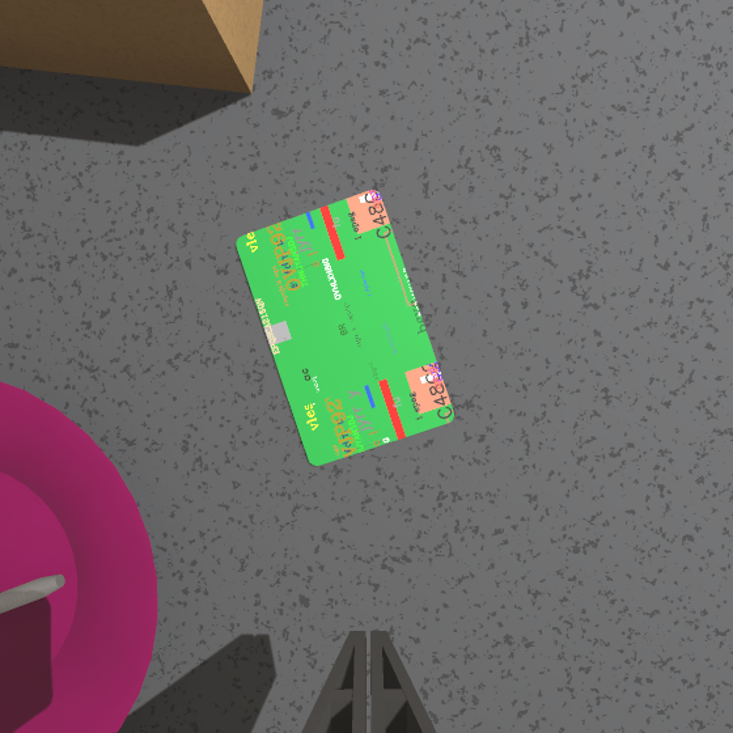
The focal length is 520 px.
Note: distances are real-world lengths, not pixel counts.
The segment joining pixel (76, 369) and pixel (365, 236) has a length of 12cm.
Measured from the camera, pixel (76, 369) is 19cm away.
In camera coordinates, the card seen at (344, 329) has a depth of 18cm.
